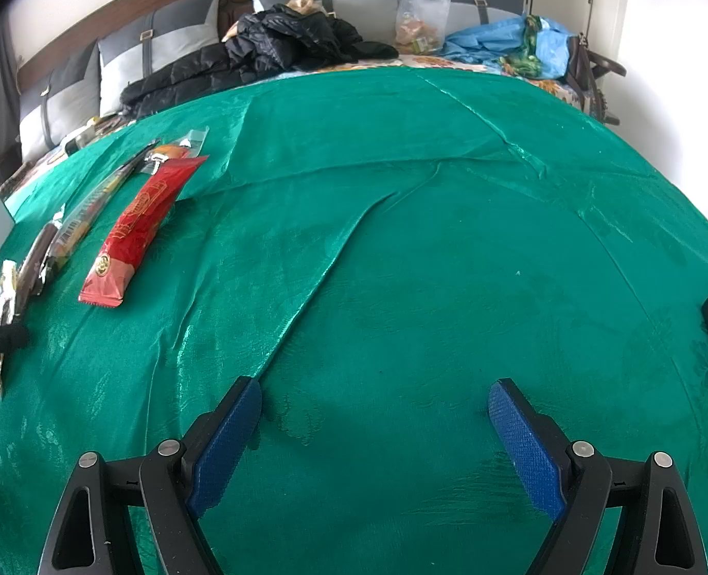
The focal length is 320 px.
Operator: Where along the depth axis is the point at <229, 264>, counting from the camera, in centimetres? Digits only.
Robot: 15.7
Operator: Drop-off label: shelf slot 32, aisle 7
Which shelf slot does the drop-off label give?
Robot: Slot 32
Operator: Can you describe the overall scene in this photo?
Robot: A two-fingered gripper with blue pads reaches over a surface covered by a wrinkled green sheet. Some long, thin packaged items lie on the left side. Behind the surface there are grey cushions, a dark puffy garment and a few bags.
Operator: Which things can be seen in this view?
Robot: A red packet, other slim wrapped items, a green covering, grey cushions, a black puffy garment, a clear bag, a blue bag-like item and two gripper fingers.
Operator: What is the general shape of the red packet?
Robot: Long, narrow and flat
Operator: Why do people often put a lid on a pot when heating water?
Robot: A lid keeps the heat in, so the water boils sooner.
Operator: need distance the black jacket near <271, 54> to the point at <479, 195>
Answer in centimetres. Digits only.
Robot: 81.4
